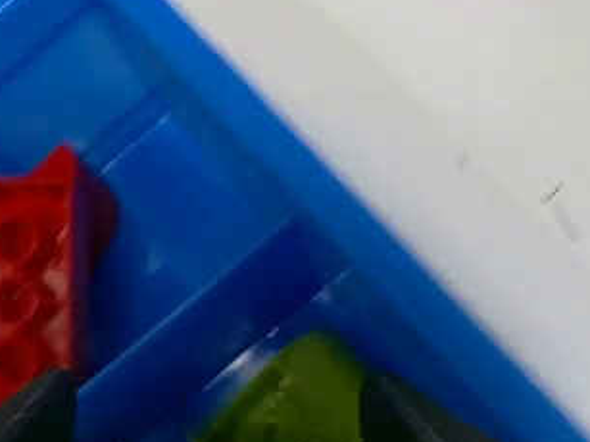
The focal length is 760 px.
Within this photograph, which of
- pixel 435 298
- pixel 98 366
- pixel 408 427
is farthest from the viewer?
pixel 98 366

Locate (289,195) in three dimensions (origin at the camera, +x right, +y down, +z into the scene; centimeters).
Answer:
(-0.1, -0.5, 15.3)

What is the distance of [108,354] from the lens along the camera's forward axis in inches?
9.00

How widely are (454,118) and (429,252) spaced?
0.045m

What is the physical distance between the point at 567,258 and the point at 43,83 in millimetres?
159

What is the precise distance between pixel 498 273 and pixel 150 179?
0.113 metres

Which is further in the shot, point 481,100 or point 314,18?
point 314,18

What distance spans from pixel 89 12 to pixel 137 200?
65mm

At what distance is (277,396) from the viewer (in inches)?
7.63

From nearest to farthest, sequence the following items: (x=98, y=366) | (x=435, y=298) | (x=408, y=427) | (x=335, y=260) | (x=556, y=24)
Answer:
(x=408, y=427) → (x=435, y=298) → (x=335, y=260) → (x=98, y=366) → (x=556, y=24)

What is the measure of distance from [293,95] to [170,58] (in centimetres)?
9.3

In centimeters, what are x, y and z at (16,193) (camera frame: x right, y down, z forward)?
(-7.5, -0.8, 19.8)

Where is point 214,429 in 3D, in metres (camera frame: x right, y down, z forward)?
(-0.021, 0.054, 0.192)

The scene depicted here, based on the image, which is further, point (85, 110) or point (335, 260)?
point (85, 110)

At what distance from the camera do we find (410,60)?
0.254 metres

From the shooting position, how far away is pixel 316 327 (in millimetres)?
207

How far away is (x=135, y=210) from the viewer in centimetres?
24.5

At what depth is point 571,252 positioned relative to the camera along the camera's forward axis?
0.225 meters

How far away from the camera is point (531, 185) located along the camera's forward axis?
9.19 inches

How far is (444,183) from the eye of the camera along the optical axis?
9.35 inches

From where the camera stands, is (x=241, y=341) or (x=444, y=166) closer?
(x=241, y=341)

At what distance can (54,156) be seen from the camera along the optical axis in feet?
0.686

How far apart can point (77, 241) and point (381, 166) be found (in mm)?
98
